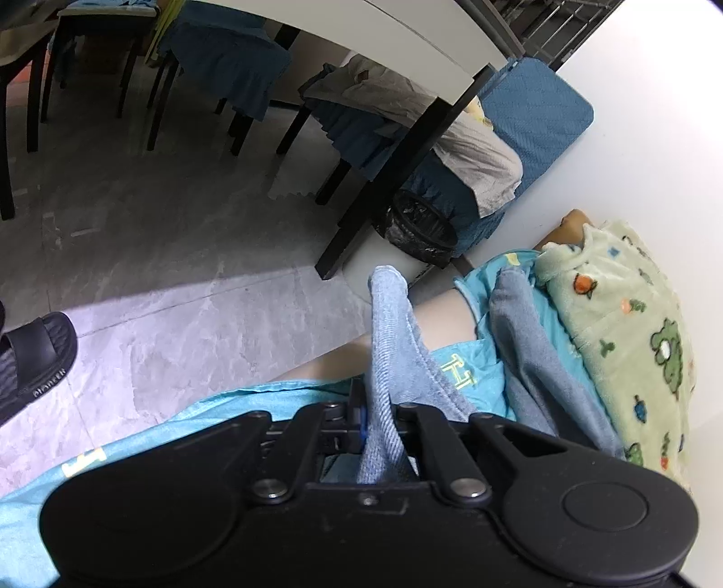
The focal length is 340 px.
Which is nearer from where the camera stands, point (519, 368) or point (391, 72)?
point (519, 368)

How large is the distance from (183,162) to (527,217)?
1.186m

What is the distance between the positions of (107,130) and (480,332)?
1.185 meters

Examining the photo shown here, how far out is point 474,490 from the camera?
0.058 m

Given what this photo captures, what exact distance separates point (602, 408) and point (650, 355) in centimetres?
17.1

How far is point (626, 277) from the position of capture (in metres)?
0.604

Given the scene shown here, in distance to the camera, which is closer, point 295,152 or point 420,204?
point 420,204

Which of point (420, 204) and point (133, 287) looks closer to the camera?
point (133, 287)

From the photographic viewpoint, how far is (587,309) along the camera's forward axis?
565 mm

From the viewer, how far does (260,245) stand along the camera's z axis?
82.4cm

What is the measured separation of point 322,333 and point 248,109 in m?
0.709

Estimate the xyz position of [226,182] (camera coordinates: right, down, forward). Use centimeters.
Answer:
(-42.9, -38.1, 89.0)

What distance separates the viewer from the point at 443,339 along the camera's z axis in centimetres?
36.6

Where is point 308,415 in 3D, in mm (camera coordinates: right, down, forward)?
(-18, 32, 96)

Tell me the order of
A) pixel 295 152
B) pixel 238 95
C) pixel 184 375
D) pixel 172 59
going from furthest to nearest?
1. pixel 295 152
2. pixel 238 95
3. pixel 172 59
4. pixel 184 375

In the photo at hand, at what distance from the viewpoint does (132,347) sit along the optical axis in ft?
1.610

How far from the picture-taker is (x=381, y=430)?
0.344ft

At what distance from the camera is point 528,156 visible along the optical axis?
0.966m

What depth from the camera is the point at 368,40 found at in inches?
12.85

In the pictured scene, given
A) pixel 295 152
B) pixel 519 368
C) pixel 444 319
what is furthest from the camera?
pixel 295 152

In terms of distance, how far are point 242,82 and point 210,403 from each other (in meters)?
0.919

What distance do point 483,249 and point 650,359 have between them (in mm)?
826

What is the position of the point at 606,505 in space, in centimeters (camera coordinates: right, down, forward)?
(4.7, 3.9, 4.5)
